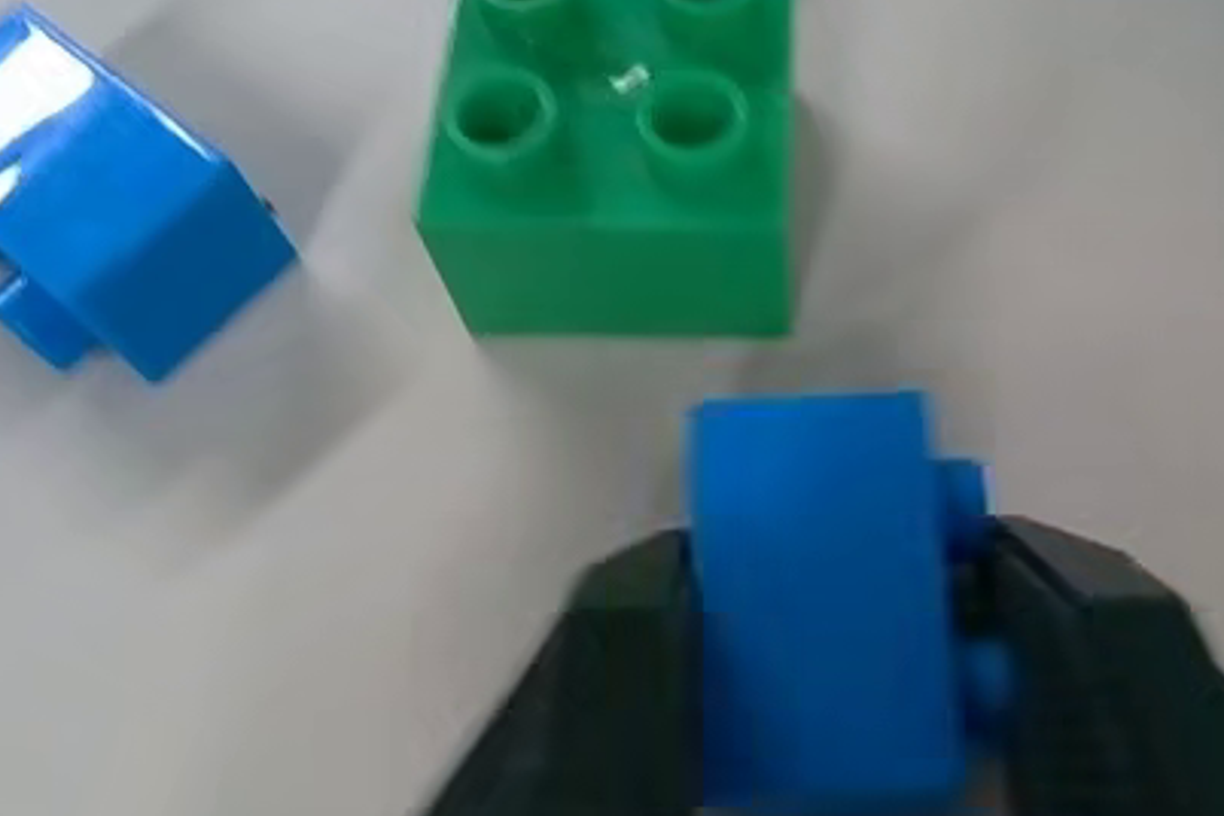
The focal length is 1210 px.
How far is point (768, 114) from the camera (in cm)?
10.6
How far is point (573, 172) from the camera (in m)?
0.103
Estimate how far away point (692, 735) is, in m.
0.078
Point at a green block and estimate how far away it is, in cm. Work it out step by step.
Pixel: (613, 108)
Edge pixels: (433, 135), (790, 135)
Size in pixels = 790 - 433 = 357 px
True size ~ 3.0 cm
Depth = focal length * true size / size in pixels = 1210 * 3.0 / 357 = 10.2 cm
